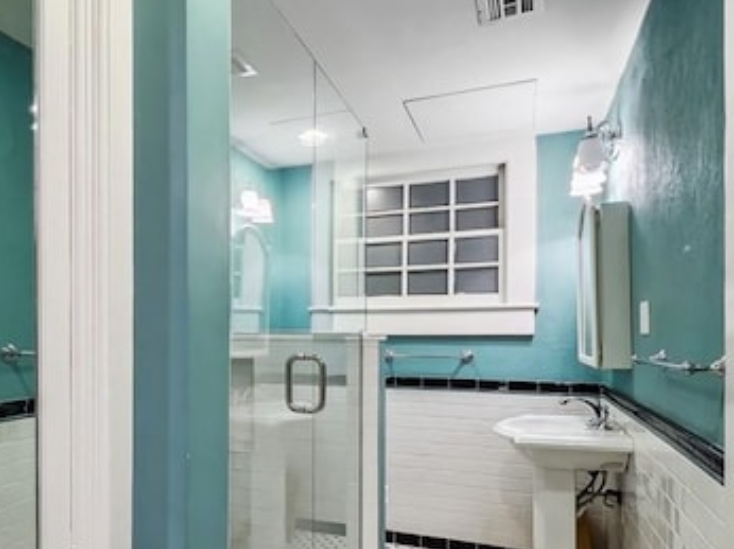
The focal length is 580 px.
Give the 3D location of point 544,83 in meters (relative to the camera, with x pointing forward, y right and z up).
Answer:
(3.03, 0.76, 0.84)

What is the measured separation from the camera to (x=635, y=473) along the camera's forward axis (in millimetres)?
2486

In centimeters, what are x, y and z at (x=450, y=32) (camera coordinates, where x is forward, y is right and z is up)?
(250, 28, 90)

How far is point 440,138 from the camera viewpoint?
12.2 ft

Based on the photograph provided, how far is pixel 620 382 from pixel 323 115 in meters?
1.84

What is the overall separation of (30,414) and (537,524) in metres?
2.51

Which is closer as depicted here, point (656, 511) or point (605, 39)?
point (656, 511)

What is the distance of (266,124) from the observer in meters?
2.04

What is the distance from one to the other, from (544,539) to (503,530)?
724 millimetres

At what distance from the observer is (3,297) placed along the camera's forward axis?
2.50 ft

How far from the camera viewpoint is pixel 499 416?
3447 millimetres

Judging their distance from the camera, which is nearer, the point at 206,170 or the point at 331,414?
the point at 206,170

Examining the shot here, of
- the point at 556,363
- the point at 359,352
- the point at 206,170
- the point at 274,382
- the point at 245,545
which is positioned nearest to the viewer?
the point at 206,170

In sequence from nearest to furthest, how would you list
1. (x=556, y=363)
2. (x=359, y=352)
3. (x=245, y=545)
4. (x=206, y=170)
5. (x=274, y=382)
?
(x=206, y=170)
(x=245, y=545)
(x=274, y=382)
(x=359, y=352)
(x=556, y=363)

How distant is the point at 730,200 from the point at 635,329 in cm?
193

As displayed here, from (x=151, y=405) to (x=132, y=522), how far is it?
21 centimetres

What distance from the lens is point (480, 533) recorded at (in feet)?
11.0

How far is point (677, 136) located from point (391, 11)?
104 cm

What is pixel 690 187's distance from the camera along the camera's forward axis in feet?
6.06

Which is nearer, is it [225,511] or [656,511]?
[225,511]

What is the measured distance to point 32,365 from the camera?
77 cm

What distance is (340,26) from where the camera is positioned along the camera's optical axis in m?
2.38

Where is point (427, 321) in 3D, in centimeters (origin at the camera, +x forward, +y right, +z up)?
(368, 34, -31)
